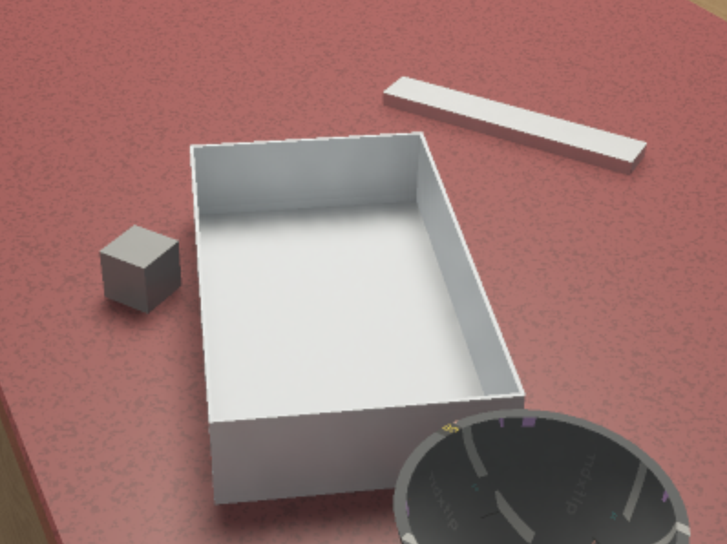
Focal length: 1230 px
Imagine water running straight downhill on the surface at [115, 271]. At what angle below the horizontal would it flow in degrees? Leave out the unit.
90
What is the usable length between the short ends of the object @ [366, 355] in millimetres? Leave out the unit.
227
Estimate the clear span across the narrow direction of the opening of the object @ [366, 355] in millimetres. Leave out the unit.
131
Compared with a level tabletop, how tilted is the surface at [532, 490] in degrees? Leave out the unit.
53
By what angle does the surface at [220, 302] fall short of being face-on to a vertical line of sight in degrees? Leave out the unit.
0
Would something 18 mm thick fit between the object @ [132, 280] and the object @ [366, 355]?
No
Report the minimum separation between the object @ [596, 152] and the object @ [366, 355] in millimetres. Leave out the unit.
97
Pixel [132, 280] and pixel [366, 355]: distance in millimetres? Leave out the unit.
128
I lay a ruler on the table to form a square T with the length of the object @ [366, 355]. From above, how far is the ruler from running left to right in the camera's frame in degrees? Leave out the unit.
10
